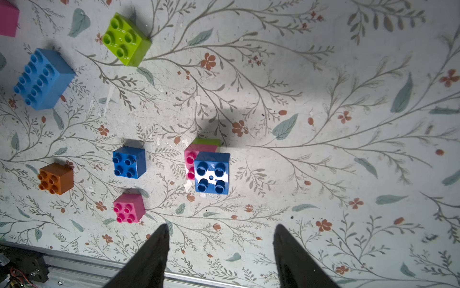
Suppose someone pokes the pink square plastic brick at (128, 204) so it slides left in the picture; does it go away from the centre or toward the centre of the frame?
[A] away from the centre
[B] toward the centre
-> A
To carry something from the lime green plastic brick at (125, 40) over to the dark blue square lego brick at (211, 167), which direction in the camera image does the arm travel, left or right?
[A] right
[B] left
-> A
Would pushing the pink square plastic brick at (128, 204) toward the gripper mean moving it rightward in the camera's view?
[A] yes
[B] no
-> A
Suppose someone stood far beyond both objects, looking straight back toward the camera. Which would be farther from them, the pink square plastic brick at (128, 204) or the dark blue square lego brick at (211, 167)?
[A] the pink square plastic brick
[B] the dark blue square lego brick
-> B
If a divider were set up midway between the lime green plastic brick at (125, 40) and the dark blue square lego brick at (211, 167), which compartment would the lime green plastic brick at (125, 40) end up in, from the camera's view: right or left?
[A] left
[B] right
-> A
